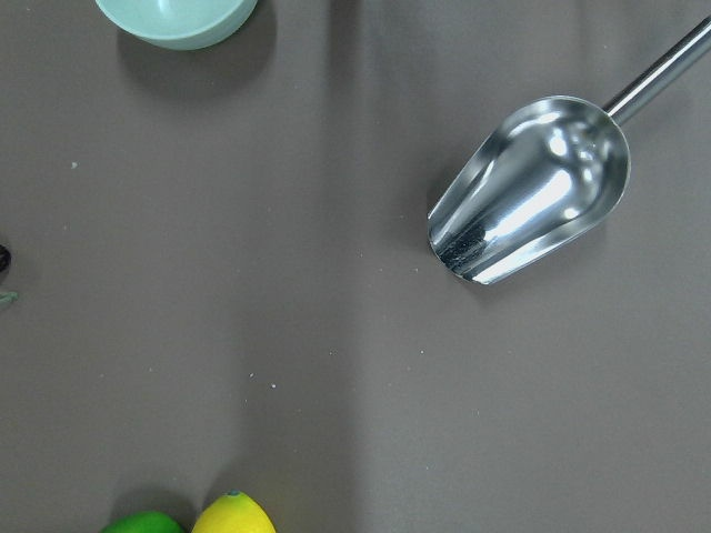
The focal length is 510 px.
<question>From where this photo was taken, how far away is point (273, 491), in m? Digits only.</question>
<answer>0.398</answer>
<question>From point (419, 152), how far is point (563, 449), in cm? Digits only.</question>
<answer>25.1</answer>
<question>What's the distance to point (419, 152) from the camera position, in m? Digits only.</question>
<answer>0.407</answer>
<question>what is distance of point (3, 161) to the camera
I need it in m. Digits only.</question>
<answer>0.434</answer>
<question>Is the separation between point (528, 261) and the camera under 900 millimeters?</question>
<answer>Yep</answer>
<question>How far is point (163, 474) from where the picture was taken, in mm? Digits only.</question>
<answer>406</answer>
